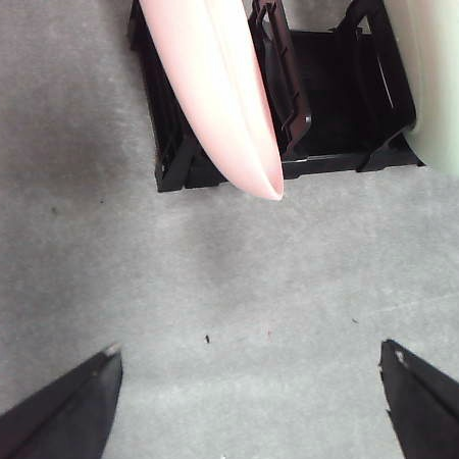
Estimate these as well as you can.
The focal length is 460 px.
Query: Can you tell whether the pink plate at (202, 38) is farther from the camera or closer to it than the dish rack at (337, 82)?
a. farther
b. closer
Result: b
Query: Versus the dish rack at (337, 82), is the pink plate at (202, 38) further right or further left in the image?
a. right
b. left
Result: b
